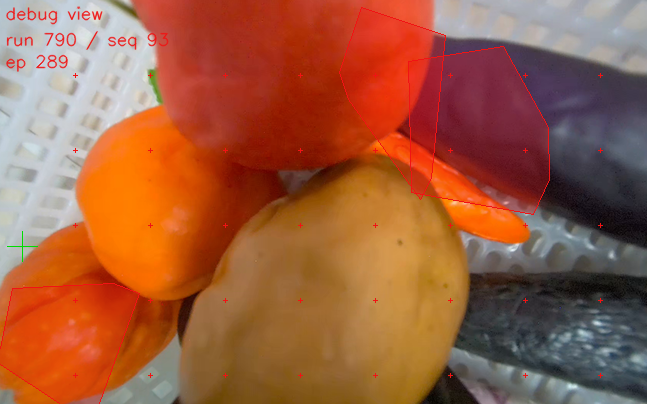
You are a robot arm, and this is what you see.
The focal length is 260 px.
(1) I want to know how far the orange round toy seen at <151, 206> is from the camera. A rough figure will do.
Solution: 81 millimetres
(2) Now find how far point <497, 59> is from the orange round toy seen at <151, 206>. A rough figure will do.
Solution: 117 millimetres
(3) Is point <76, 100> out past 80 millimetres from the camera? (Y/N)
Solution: Y
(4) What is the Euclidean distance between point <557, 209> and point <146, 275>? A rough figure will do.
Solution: 137 millimetres
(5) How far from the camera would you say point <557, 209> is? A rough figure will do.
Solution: 85 millimetres
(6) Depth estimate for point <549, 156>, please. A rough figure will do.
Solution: 76 millimetres
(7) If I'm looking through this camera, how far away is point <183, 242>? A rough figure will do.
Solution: 84 millimetres
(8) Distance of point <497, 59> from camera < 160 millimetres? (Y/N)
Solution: Y
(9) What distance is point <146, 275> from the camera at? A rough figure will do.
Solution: 85 millimetres
